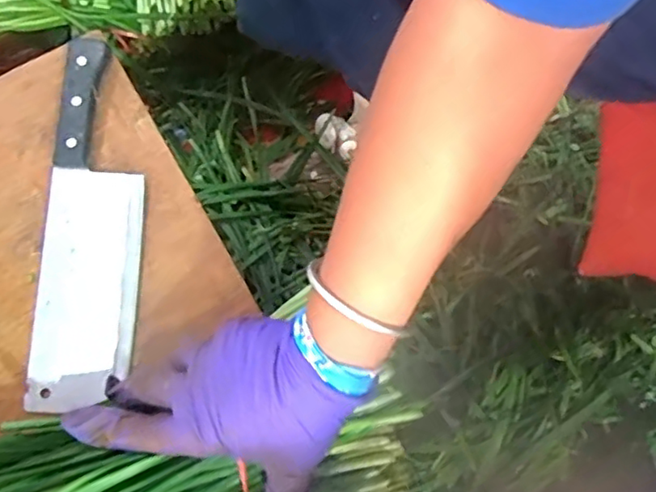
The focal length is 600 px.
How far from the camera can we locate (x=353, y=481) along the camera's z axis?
0.384 meters

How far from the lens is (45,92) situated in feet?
1.577

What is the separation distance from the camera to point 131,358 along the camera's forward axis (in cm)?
42.9

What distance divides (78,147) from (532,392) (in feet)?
1.460

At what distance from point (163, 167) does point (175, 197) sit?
2.6 cm

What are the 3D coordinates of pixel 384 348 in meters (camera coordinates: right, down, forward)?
(0.029, 0.052, 0.308)

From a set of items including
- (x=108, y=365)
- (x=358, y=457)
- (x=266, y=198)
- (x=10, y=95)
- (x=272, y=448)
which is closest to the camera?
(x=272, y=448)

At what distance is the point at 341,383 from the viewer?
1.003ft

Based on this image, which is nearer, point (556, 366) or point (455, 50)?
point (455, 50)

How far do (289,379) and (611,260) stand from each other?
0.879ft

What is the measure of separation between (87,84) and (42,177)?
0.079m

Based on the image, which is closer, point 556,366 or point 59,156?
point 59,156

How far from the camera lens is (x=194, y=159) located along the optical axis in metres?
0.728

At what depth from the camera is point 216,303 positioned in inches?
17.21

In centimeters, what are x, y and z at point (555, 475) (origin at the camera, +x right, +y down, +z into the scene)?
(20.8, 21.0, 55.4)

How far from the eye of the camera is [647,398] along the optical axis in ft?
1.941

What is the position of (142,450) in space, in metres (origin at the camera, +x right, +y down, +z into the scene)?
(-0.105, 0.115, 0.341)

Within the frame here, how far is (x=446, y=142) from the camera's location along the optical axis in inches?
10.32

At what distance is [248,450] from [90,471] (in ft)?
0.301

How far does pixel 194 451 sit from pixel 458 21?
259 mm

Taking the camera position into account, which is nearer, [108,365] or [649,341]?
[108,365]

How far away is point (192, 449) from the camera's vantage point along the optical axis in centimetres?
33.6

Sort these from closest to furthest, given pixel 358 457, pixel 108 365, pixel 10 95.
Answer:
1. pixel 358 457
2. pixel 108 365
3. pixel 10 95
